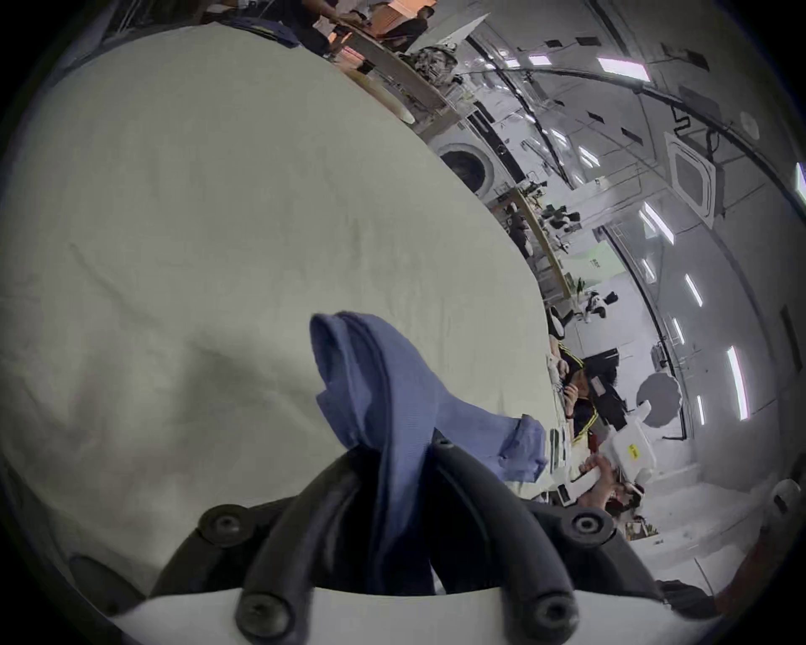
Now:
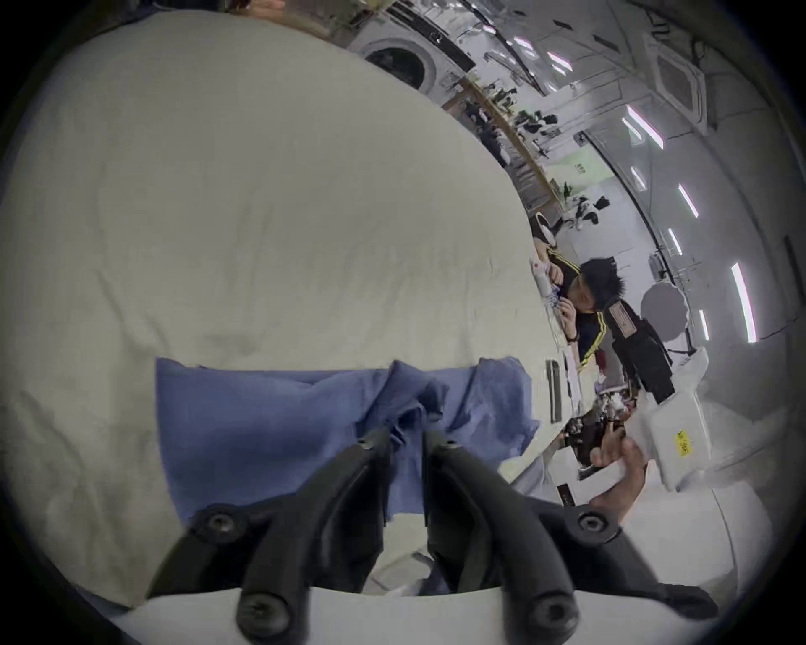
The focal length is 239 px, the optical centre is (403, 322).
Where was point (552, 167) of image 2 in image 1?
[569, 261]
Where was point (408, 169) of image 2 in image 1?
[487, 289]
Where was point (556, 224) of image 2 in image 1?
[566, 315]
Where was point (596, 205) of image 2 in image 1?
[605, 300]
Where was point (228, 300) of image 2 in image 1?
[435, 361]
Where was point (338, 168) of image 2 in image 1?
[463, 290]
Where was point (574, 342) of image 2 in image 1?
[571, 418]
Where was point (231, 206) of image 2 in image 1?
[430, 308]
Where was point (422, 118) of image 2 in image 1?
[488, 236]
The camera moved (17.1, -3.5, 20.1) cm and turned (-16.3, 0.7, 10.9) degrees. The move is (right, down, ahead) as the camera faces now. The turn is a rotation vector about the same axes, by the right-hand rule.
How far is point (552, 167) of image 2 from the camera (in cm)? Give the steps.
Same point in image 1: (569, 261)
Lens distortion: too large to triangulate
Depth ≈ 381.9 cm
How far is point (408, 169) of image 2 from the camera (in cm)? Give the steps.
Same point in image 1: (487, 289)
Lens distortion: too large to triangulate
Depth ≈ 35.3 cm
